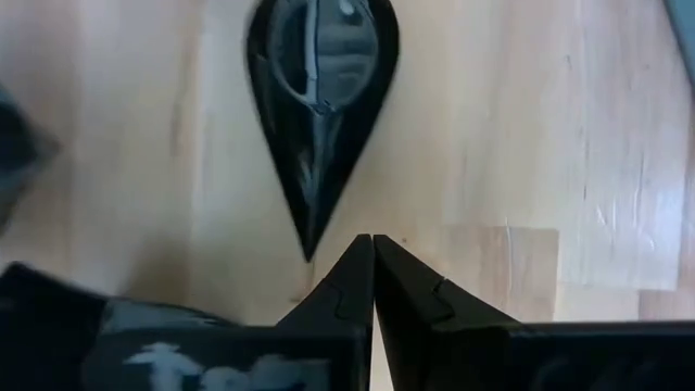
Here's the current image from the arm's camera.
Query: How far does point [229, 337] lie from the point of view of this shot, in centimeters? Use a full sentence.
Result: The distance from the camera to point [229, 337] is 3.4 cm.
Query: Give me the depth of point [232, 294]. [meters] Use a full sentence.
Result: Measured from the camera, point [232, 294] is 0.139 m away.
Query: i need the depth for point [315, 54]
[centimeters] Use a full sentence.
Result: Point [315, 54] has a depth from the camera of 11.3 cm.
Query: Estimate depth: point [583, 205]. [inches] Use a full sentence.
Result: Point [583, 205] has a depth from the camera of 5.1 in.
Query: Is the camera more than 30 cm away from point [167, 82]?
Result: No.
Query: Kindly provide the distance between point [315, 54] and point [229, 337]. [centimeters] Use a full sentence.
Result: The actual distance between point [315, 54] and point [229, 337] is close to 9.9 cm.
